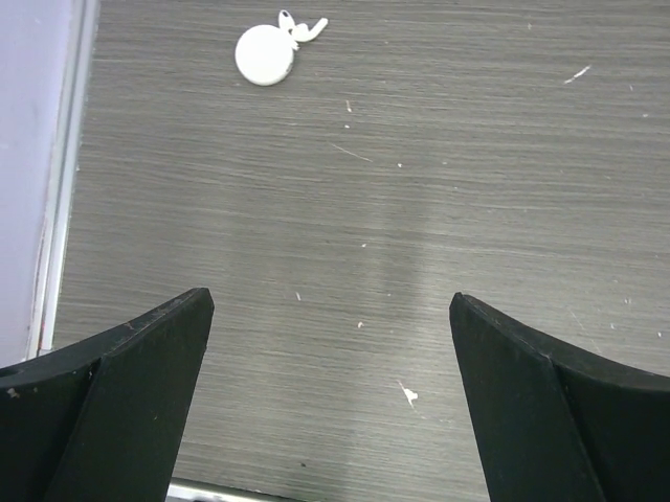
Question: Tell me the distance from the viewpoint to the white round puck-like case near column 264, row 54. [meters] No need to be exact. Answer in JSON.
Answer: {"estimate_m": 0.34}

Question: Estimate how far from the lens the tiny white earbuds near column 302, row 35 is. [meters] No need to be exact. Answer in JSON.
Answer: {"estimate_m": 0.35}

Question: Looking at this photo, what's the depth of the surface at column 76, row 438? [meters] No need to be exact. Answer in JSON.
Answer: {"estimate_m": 0.07}

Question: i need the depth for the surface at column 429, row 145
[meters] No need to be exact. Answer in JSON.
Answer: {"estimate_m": 0.34}

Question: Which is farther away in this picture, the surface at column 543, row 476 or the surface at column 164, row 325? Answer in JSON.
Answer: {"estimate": "surface at column 164, row 325"}

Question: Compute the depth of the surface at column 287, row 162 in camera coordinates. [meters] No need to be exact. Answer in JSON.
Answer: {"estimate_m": 0.35}

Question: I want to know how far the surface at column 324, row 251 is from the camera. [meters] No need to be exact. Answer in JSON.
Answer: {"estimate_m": 0.34}

